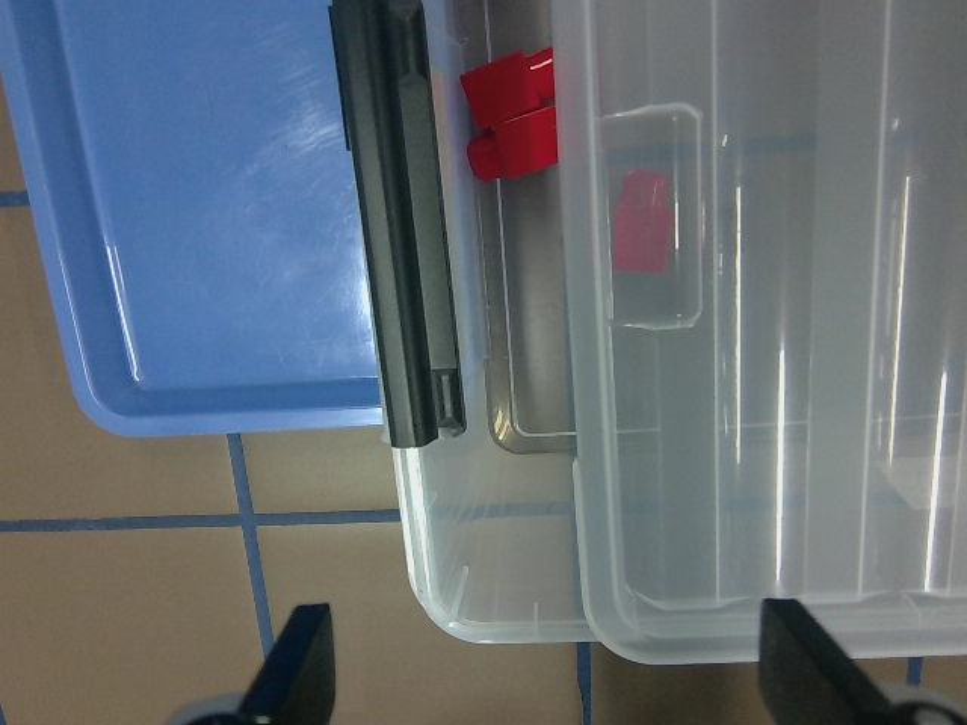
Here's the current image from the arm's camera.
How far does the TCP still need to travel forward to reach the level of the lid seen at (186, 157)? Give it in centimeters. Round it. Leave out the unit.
30
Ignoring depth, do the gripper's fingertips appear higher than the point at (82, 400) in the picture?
no
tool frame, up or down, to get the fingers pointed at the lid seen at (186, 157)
up
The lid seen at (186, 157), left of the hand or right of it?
left
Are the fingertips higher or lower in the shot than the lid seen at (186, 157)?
lower
